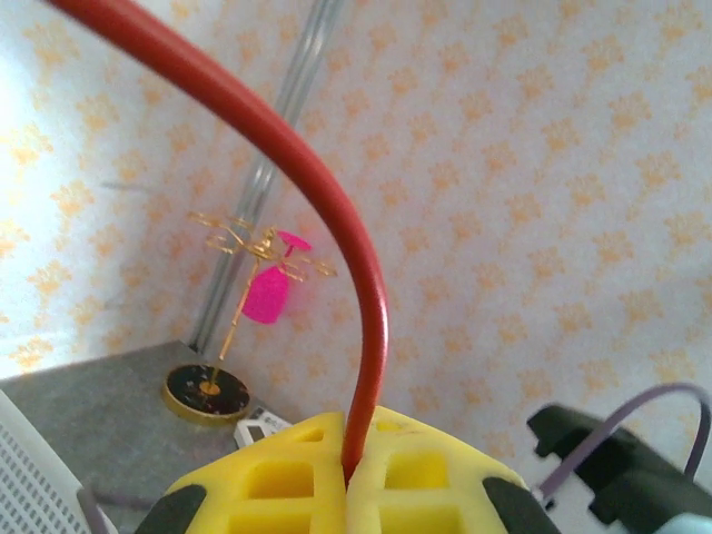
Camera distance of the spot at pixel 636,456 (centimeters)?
26.5 cm
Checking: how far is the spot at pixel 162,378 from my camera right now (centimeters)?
78.2 cm
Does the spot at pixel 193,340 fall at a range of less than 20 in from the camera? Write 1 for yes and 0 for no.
0
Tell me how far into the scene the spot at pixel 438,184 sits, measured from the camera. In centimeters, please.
75.6 cm
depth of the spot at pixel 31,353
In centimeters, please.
65.3 cm
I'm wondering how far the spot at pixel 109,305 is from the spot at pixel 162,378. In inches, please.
6.3 in
